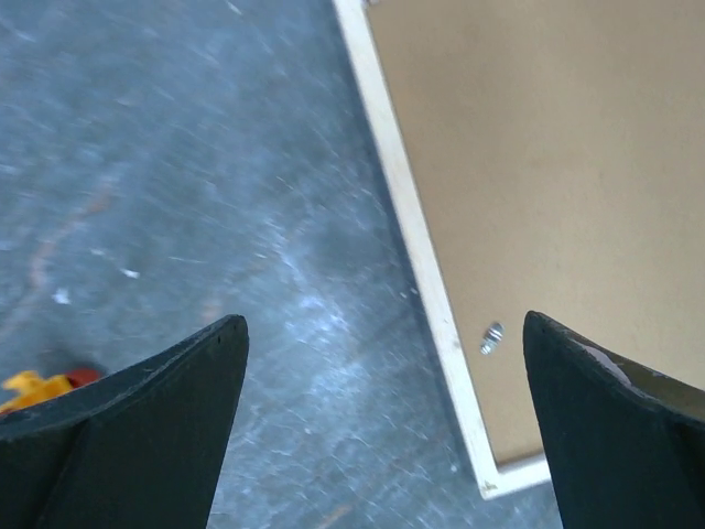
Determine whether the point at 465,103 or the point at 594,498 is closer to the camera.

The point at 594,498.

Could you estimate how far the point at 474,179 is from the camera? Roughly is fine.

~30 cm.

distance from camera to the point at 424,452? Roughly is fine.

~33 cm.

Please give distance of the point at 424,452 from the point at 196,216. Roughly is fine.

~22 cm.

